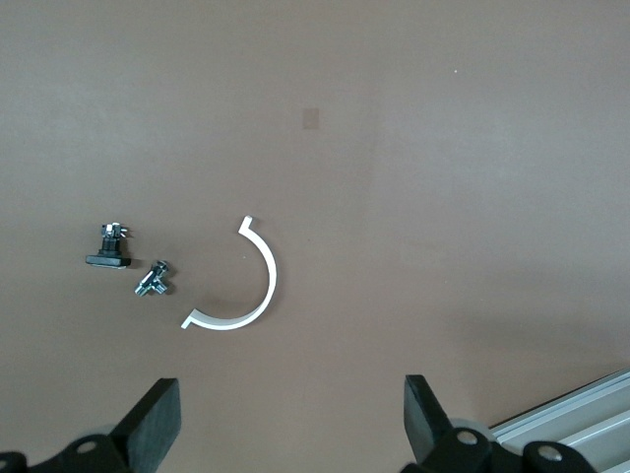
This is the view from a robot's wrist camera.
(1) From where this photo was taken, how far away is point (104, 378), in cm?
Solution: 60.1 centimetres
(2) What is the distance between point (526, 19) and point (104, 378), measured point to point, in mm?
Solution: 822 millimetres
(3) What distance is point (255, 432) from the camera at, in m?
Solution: 0.615 metres
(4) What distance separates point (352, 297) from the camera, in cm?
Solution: 58.3 centimetres
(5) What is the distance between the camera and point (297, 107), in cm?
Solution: 54.1 centimetres
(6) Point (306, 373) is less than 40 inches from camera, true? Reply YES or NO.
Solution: YES
